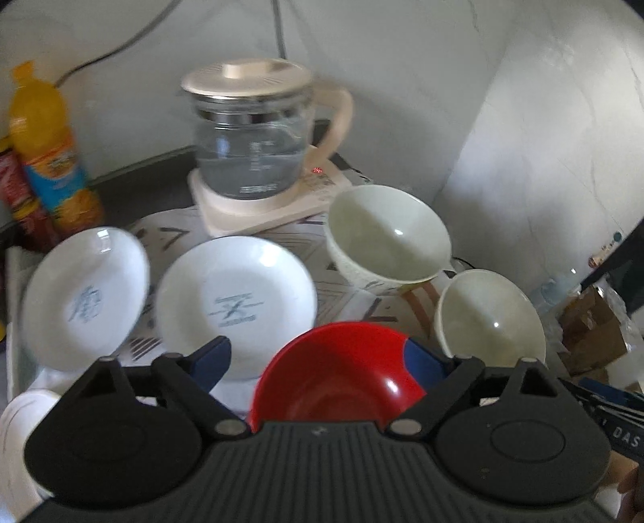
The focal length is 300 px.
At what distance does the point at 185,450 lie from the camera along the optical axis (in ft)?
0.159

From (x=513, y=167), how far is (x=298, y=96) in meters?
0.748

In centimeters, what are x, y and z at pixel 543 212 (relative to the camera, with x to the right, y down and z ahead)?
(65.5, -16.5, 68.0)

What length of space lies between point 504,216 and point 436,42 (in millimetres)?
577

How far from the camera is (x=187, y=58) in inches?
12.44

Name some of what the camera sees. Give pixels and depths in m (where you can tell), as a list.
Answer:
- blurred orange drink bottle (44, 149)
- glossy red bowl (342, 378): 0.263 m
- glass kettle (252, 137)

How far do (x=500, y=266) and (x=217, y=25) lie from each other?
102.0 centimetres

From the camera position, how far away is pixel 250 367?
0.284 meters

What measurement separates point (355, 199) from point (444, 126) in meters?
0.569

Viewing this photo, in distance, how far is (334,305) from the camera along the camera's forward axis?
33.9 cm

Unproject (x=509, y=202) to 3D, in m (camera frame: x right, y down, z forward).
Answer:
(0.592, -0.206, 0.778)

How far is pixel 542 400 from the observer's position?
0.058 metres

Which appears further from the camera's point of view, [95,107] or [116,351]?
[95,107]

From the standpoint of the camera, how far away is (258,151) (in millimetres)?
311

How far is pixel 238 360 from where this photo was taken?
286 millimetres

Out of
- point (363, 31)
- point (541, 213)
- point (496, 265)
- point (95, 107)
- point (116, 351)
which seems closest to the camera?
point (116, 351)

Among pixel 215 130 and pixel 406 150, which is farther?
pixel 406 150

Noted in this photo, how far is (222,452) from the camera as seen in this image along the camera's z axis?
49 mm
